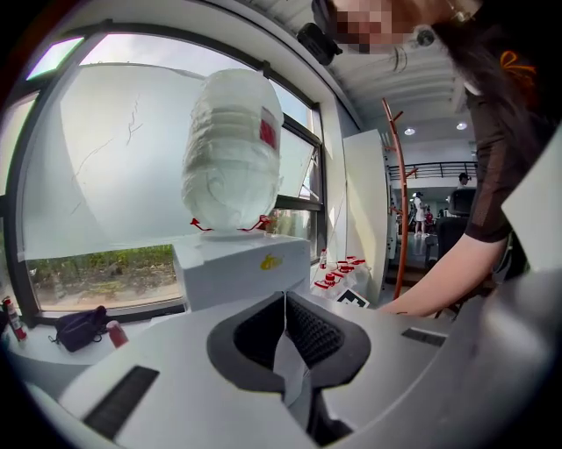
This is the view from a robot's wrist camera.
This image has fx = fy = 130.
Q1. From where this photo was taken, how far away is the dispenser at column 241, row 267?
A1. 0.197 metres

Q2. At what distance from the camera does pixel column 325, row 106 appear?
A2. 1.406 metres

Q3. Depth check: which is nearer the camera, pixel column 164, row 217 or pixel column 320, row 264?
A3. Pixel column 164, row 217

